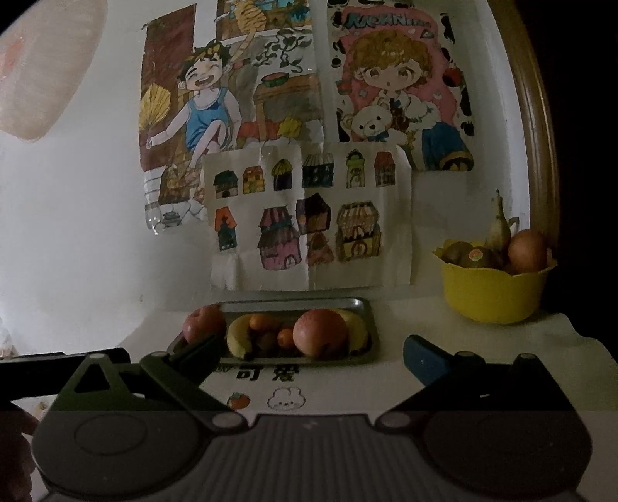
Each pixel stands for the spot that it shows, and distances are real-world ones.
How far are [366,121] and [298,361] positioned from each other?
1.333ft

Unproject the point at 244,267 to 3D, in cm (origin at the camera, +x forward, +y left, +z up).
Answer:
(52.5, 12.7, -0.1)

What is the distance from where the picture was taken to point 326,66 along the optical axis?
43.0 cm

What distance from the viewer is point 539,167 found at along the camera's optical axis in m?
0.351

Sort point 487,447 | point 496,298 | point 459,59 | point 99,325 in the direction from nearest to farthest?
point 487,447, point 496,298, point 459,59, point 99,325

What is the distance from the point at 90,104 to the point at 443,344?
2.918ft

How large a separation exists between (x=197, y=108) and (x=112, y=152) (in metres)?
0.231

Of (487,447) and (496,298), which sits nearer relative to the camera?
(487,447)

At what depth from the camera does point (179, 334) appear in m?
0.425

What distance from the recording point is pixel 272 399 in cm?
29.1

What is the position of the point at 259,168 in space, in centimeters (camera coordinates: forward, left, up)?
(47.9, 9.3, 17.2)

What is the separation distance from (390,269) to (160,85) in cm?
60.2

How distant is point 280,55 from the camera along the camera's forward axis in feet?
1.400

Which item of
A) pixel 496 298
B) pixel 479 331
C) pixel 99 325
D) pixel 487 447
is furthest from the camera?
pixel 99 325

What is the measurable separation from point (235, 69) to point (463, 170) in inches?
18.57

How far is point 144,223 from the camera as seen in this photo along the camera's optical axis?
1.714ft

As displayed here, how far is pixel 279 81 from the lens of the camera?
44.2cm

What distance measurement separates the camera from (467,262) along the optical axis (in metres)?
0.355

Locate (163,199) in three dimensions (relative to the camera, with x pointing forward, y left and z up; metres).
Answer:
(0.508, 0.298, 0.134)

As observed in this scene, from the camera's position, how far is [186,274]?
0.545 meters

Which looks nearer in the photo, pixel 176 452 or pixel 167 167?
pixel 176 452

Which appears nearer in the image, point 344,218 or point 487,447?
point 487,447

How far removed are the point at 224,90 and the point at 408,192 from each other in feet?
1.287
